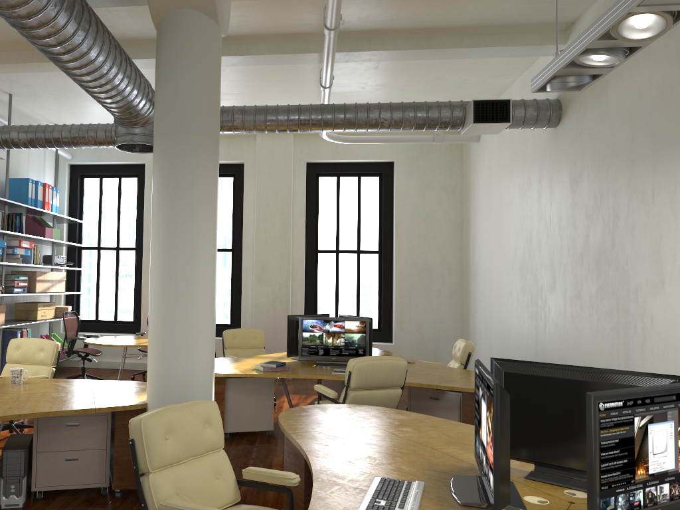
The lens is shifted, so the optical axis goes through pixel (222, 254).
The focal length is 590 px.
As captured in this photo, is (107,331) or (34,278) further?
(107,331)

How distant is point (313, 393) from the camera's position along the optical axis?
905 centimetres

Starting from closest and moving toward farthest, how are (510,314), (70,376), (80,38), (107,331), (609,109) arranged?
(80,38) → (609,109) → (510,314) → (70,376) → (107,331)

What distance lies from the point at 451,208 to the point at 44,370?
7.60 meters

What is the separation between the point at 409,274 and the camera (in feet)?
34.5

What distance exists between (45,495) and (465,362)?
5022 mm

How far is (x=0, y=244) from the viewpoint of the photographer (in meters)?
8.39

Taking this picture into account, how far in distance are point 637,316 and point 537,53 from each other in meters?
3.23

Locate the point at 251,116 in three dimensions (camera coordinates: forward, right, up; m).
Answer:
(6.87, 0.34, 1.62)

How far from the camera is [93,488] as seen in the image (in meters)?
4.70

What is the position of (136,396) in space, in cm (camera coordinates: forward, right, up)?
(471, -69, -113)

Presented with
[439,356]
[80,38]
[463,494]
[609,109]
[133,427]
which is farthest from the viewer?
[439,356]

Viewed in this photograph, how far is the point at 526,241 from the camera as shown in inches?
290

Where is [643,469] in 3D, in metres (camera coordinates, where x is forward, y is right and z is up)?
(2.20, 1.57, -0.80)

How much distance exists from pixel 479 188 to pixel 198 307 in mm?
6811

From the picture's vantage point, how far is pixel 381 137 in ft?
31.6

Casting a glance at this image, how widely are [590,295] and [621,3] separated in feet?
12.6

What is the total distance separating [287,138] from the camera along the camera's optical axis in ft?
35.1

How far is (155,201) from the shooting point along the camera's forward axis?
4480mm

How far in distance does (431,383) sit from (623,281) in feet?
6.10

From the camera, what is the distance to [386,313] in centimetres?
1071

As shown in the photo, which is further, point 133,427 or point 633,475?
point 133,427

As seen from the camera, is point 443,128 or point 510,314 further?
point 510,314
